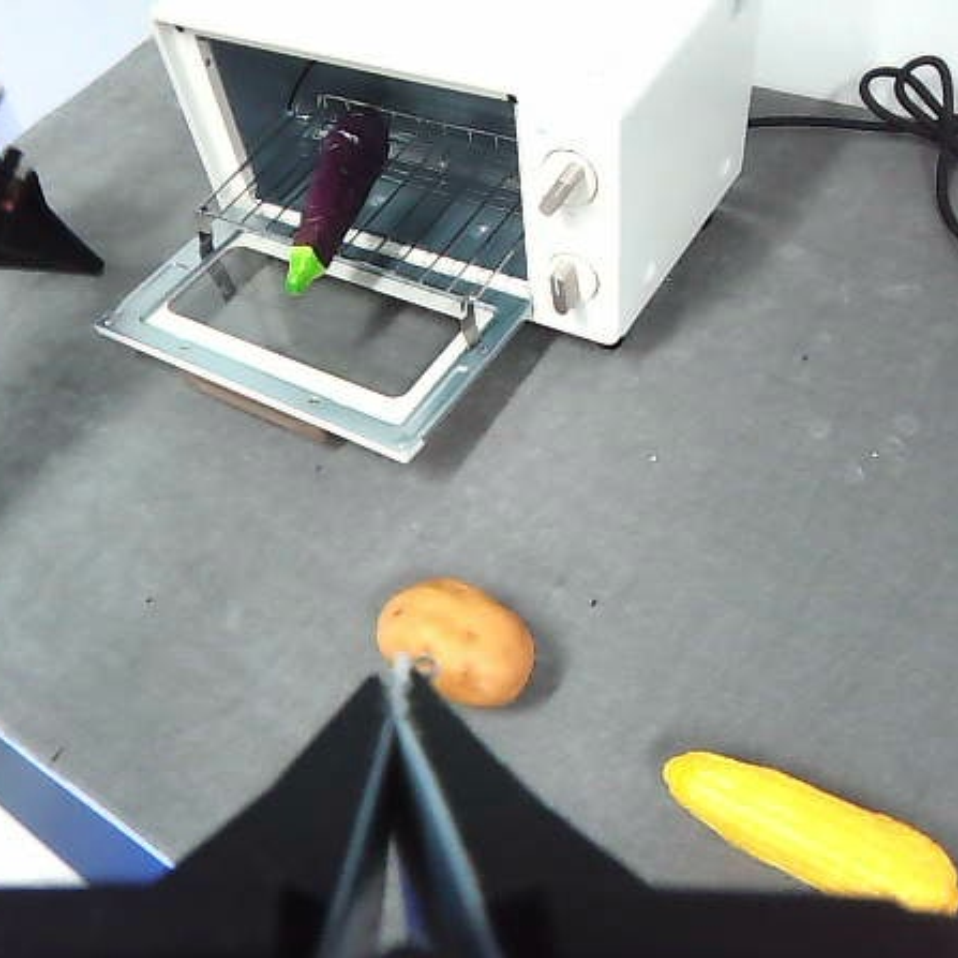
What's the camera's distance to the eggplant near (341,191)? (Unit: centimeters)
About 68.0 cm from the camera.
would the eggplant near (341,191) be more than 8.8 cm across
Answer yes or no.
No
